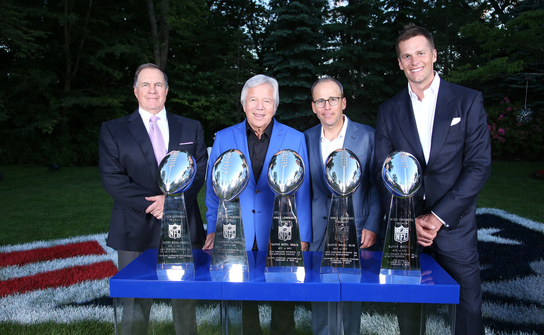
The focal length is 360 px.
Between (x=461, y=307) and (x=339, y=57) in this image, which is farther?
(x=339, y=57)

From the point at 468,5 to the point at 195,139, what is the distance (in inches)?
832

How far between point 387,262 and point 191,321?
3.12 ft

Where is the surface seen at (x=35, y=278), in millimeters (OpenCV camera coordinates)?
(-2577, 1209, 3906)

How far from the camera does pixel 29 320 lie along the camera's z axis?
2.99 m

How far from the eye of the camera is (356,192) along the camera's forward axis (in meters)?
2.44

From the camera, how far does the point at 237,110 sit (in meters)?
15.8

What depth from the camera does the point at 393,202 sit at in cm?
164

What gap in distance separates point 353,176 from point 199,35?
17633 mm

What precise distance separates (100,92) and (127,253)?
14.0 metres

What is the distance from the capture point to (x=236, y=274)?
1.67 metres

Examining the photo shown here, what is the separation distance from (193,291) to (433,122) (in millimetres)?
1650

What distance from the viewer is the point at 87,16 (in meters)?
13.9

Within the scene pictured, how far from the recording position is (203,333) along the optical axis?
5.48 feet

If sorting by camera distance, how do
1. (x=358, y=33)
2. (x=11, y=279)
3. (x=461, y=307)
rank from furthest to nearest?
(x=358, y=33) > (x=11, y=279) > (x=461, y=307)

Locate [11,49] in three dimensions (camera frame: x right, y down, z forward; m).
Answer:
(-8.65, -3.93, 11.89)

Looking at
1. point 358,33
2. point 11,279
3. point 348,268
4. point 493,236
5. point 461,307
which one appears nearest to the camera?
point 348,268

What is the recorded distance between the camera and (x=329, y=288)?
1.56 meters

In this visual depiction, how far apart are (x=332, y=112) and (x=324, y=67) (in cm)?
1345

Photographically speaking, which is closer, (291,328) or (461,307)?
(291,328)

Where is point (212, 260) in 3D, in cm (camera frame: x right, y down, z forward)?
(-29, 45, 172)

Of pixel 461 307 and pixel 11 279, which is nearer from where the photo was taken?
pixel 461 307

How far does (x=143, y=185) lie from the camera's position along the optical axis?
2369 mm
